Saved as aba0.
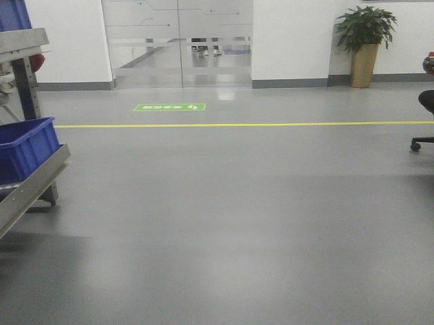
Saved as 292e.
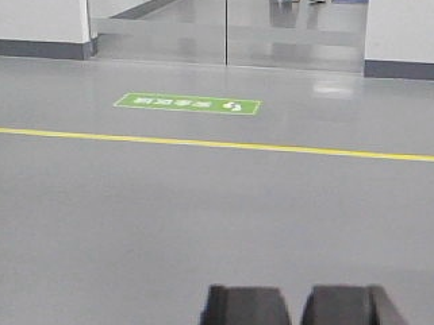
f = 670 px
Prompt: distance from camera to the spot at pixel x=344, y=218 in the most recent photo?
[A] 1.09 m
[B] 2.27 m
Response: B

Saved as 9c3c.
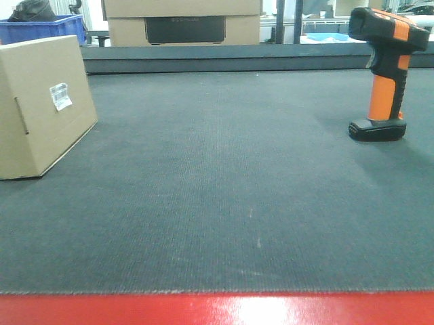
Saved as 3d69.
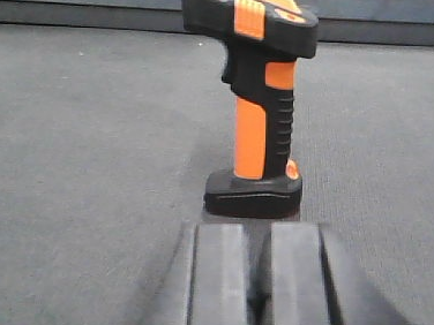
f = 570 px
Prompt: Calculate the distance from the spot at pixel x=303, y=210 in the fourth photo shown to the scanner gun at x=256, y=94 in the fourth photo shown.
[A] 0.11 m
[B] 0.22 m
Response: A

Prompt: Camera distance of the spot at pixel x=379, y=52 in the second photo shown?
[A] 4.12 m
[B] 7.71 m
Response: A

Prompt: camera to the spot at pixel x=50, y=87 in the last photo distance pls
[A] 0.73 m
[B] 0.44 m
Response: A

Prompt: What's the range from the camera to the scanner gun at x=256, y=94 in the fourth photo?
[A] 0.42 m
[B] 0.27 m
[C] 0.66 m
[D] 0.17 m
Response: A

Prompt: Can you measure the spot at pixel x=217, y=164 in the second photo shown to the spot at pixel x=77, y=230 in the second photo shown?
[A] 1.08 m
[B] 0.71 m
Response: B

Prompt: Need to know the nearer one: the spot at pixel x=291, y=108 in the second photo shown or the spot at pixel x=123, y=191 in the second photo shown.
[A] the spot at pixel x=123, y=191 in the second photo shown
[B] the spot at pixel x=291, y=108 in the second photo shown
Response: A

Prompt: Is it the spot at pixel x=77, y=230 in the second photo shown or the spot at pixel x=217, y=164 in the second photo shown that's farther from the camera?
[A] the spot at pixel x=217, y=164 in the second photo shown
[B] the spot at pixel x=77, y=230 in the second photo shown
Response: A

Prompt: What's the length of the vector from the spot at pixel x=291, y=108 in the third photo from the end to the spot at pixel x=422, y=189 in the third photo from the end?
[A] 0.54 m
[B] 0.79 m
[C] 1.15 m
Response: C

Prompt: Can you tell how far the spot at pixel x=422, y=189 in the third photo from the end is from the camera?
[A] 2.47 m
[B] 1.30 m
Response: A

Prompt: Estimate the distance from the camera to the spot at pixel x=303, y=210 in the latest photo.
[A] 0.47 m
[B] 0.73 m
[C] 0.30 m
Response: A

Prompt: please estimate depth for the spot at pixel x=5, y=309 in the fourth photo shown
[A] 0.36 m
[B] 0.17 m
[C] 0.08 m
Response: A

